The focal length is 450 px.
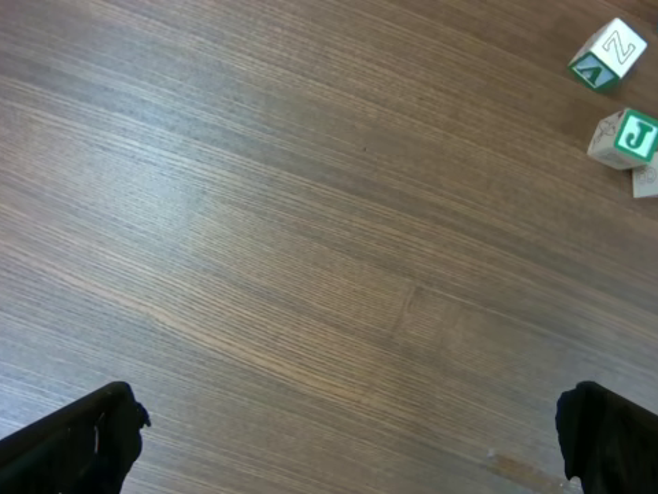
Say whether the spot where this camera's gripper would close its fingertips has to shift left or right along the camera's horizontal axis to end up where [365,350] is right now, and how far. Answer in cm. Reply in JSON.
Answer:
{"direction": "right", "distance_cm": 2.2}

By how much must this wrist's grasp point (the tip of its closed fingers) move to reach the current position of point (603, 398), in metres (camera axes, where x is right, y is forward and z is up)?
(0.048, -0.014, 0.005)

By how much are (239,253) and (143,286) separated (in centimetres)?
7.0

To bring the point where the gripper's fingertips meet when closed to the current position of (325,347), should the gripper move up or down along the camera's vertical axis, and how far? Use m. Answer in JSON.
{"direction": "down", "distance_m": 0.038}

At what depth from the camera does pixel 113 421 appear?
0.089 m

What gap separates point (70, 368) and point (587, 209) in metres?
0.391

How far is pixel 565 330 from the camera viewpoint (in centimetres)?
32.3

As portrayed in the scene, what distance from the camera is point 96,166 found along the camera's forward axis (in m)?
0.318

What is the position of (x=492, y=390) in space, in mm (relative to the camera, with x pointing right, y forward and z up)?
(122, 323, -107)

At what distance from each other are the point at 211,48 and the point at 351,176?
134 mm

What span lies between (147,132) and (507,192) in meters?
0.263

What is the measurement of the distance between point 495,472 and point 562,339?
11.1 centimetres

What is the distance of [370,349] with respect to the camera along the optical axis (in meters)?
0.321

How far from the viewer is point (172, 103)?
1.046 feet

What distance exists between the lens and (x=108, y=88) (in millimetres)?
318

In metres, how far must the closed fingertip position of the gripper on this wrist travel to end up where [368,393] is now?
0.239

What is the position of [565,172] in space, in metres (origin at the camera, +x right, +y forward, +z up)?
(0.178, 0.323, 0.056)

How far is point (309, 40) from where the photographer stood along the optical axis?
32.1 centimetres

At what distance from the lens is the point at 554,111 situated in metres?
0.323

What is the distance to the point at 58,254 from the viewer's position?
317mm

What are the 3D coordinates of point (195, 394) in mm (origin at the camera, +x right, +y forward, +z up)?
(-94, 319, -104)

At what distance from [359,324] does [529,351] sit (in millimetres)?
130
